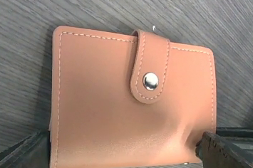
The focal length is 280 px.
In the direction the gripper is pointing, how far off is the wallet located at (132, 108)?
That'd be 1.4 centimeters.

